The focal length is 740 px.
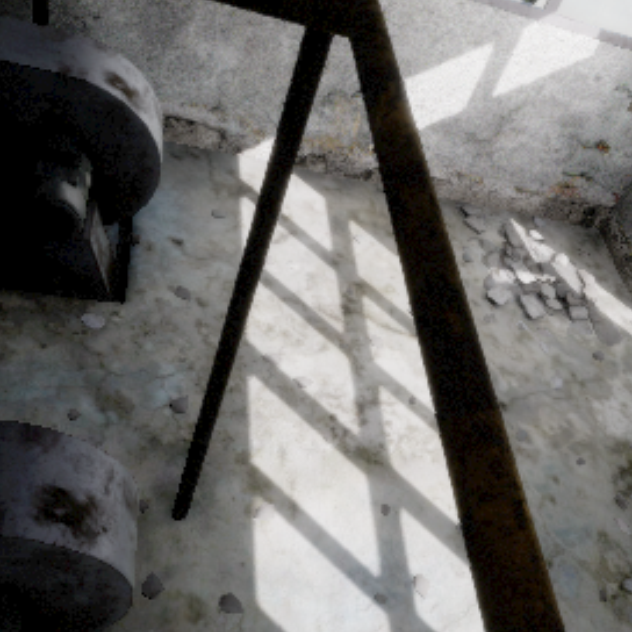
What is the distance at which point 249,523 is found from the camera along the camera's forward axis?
6151mm

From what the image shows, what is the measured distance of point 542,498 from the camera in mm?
7130

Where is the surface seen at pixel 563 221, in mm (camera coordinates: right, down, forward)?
(3710, -1370, 10784)

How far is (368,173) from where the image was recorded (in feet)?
32.5

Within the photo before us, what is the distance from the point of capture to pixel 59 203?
621 centimetres

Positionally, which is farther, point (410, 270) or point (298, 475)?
point (298, 475)

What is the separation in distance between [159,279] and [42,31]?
2396mm

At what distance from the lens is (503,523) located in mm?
1220

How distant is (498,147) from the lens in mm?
9753

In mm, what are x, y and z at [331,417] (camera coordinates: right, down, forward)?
(180, 994, 7140)

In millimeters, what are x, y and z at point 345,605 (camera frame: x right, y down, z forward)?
(256, 2345, 5861)

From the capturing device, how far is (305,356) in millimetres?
7588

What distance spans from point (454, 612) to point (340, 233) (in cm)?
472

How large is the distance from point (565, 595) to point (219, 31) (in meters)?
6.80

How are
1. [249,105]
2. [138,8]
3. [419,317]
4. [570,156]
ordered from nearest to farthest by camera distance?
[419,317] < [138,8] < [249,105] < [570,156]

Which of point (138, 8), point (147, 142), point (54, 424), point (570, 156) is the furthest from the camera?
point (570, 156)

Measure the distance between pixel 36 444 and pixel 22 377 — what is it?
2.70 m

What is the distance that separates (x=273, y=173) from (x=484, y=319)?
221 inches

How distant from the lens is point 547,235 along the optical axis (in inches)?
410

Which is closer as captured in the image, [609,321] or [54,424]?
[54,424]

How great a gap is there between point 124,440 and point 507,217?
6.41m

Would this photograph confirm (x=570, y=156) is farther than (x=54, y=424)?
Yes

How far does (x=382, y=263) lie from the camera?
894 cm
